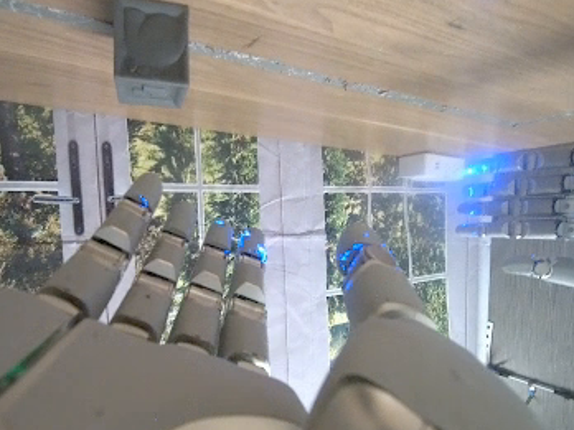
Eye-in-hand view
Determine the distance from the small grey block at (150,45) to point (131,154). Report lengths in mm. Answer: The distance is about 320 millimetres.
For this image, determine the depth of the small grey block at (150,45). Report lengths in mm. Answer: Somewhere near 270 millimetres.
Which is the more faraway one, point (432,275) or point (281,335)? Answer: That's point (432,275).
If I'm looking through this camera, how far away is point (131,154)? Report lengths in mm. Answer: Looks like 556 millimetres.
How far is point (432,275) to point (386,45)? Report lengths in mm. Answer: I'd say 700 millimetres.
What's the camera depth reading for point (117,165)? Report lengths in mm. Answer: Roughly 543 millimetres.
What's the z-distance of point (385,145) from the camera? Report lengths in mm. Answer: Around 778 millimetres.
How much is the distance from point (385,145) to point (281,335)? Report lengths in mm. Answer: I get 402 millimetres.
